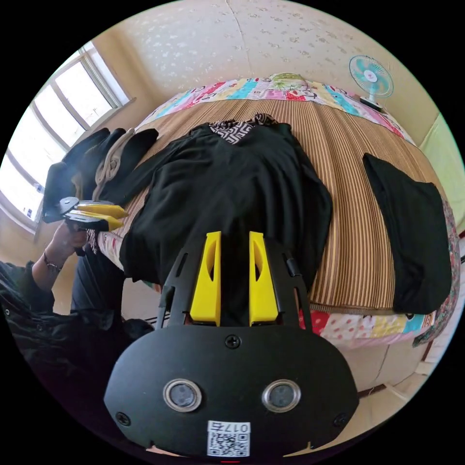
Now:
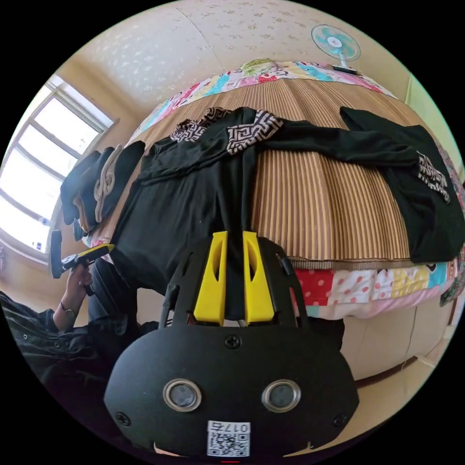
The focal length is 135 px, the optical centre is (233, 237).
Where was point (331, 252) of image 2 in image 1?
[331, 297]
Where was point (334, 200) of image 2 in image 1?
[344, 250]
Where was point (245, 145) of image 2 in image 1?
moved
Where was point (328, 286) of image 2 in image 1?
[322, 324]
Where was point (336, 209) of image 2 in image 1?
[344, 259]
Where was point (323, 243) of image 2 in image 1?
[327, 289]
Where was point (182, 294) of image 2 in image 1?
on the gripper
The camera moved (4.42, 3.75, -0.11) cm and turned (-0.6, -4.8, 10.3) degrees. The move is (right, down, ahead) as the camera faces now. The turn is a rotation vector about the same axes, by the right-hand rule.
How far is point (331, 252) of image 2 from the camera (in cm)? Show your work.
In image 1: (331, 297)
Lens distortion: too large to triangulate
Depth by eye ≈ 13.5 cm
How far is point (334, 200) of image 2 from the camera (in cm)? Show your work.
In image 1: (344, 250)
Lens distortion: too large to triangulate
Depth by eye ≈ 15.4 cm
